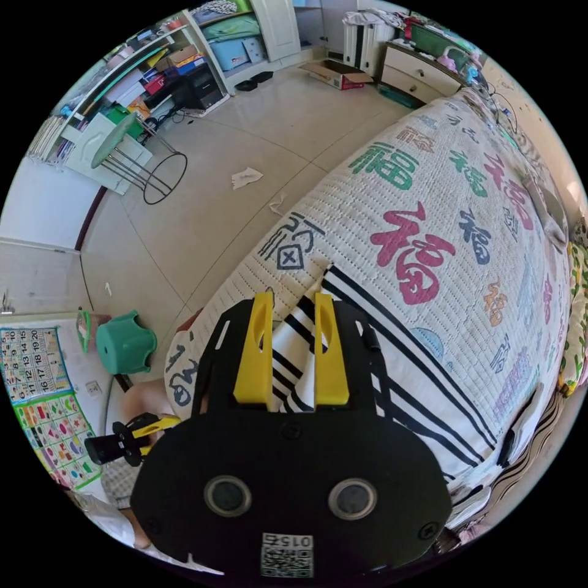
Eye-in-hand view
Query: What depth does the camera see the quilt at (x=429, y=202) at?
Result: 17.4 cm
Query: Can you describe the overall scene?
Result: This is a wide fisheye view of a lived-in bedroom with a large bed, a pale tiled floor and cluttered shelves along the far wall. A black gripper with yellow jaws is in the foreground over the bed, and colorful charts hang on the left.
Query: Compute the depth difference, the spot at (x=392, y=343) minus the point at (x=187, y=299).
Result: -57.8 cm
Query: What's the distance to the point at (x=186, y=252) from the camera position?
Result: 75.2 cm
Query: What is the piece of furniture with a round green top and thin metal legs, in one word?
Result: Stool
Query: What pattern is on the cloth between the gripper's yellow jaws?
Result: Black and white stripes
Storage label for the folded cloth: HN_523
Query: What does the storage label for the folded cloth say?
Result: HN_523
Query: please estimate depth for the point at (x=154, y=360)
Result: 78.3 cm
